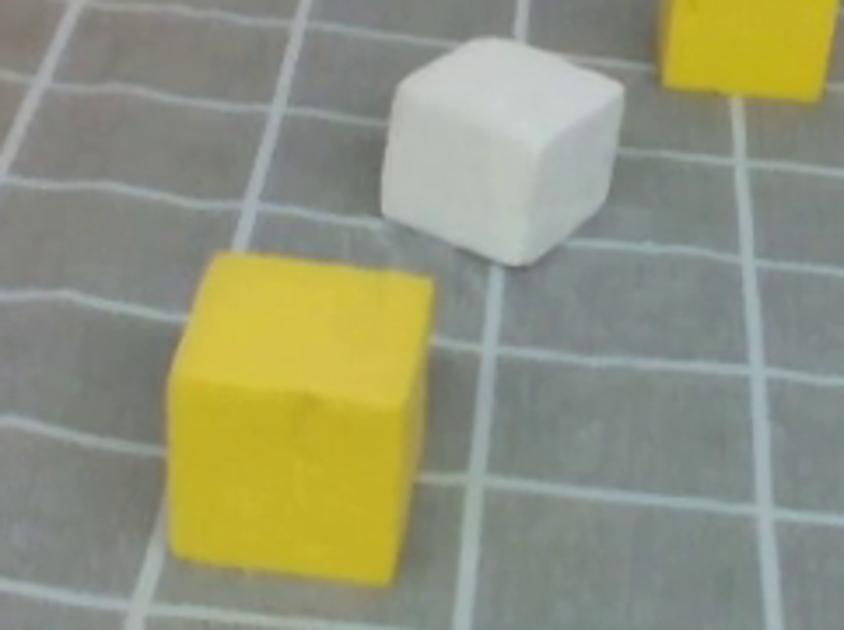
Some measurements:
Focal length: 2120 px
From this photo, how wide is the yellow cube located at (299, 372)? Answer: 0.037 meters
